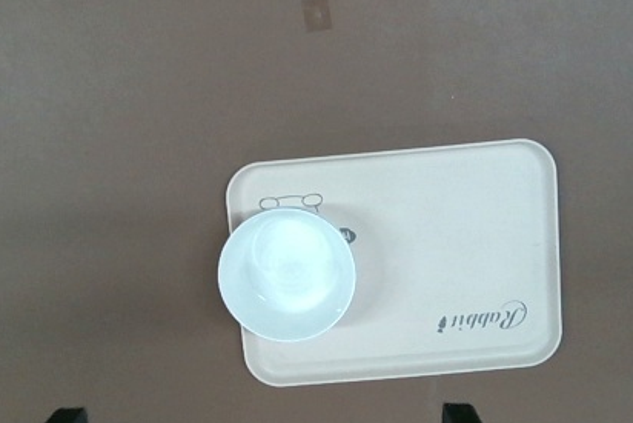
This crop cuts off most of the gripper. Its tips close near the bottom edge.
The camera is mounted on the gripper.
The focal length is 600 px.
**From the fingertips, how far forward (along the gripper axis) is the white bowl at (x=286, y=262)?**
About 38.6 centimeters along the axis.

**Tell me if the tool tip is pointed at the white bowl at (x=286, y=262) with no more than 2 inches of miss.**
yes

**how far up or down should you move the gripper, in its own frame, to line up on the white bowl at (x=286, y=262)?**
Shift 3.7 centimeters down.

